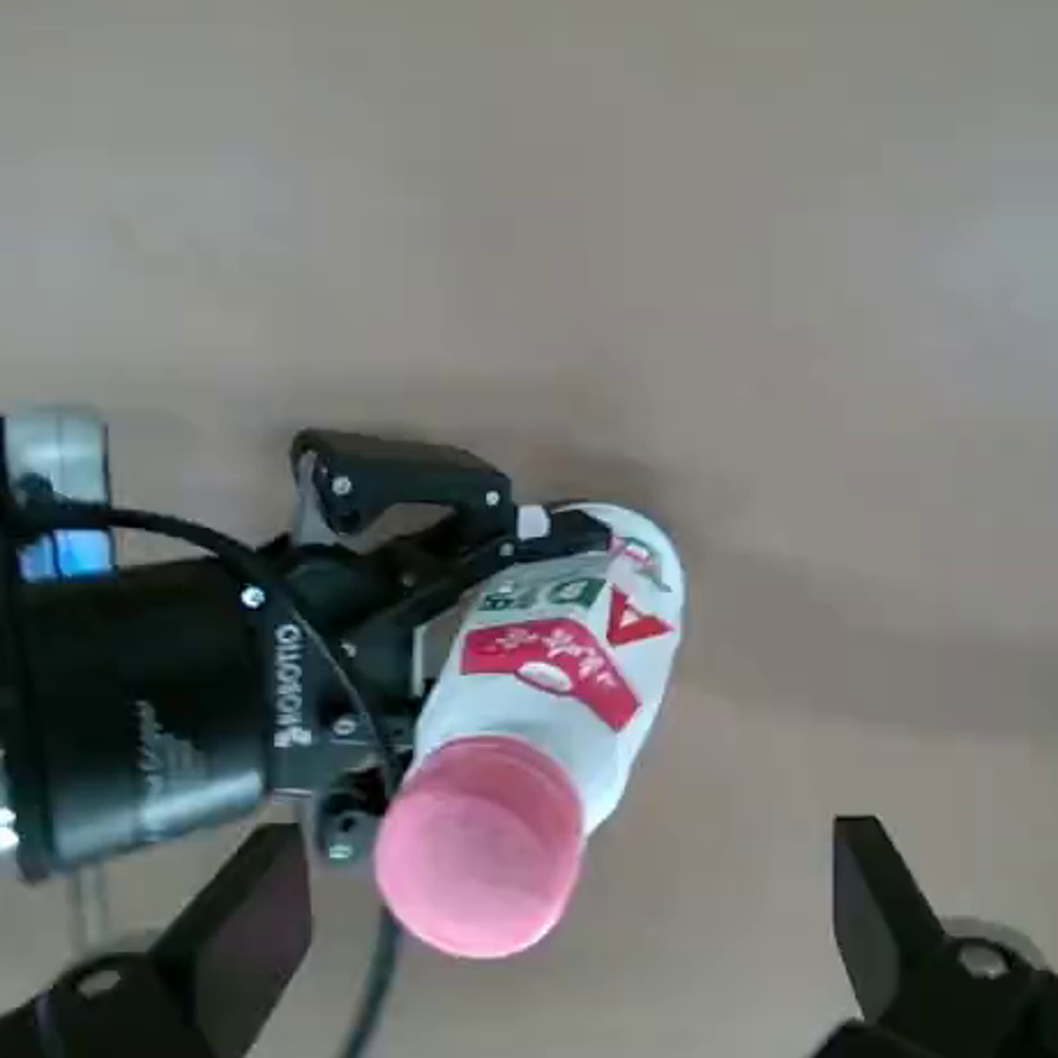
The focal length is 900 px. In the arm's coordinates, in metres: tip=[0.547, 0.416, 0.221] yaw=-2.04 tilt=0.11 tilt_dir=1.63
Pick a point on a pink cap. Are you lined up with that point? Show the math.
Pink cap: pixel (478, 854)
Going straight down, the gripper lands at: (622, 681)
Error right in the picture ~ -0.023 m
Error up in the picture ~ -0.014 m
Picture right, in the arm's axes = (cos(yaw), sin(yaw)) = (cos(-2.04), sin(-2.04)) = (-0.452, -0.892)
Picture up, in the arm's axes = (-sin(yaw), cos(yaw)) = (0.892, -0.452)
Move = error right * picture right + error up * picture up = -0.023 * (-0.452, -0.892) + (-0.014) * (0.892, -0.452) = (-0.002, 0.027) m
New position = tip + move = (0.547, 0.416) + (-0.002, 0.027) = (0.545, 0.443) m
Distance to move = sqrt((-0.002)**2 + 0.027**2) = 0.027 m
Lined up (within 0.02 m)? 0.027 >= 0.02, so no
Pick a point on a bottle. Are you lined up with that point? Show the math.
Bottle: pixel (540, 711)
Going straight down, the gripper lands at: (622, 681)
Error right in the picture ~ -0.016 m
Error up in the picture ~ 0.003 m
Picture right, in the arm's axes = (cos(yaw), sin(yaw)) = (cos(-2.04), sin(-2.04)) = (-0.452, -0.892)
Picture up, in the arm's axes = (-sin(yaw), cos(yaw)) = (0.892, -0.452)
Move = error right * picture right + error up * picture up = -0.016 * (-0.452, -0.892) + 0.003 * (0.892, -0.452) = (0.010, 0.013) m
New position = tip + move = (0.547, 0.416) + (0.010, 0.013) = (0.557, 0.429) m
Distance to move = sqrt(0.010**2 + 0.013**2) = 0.016 m
Lined up (within 0.02 m)? 0.016 < 0.02, so yes
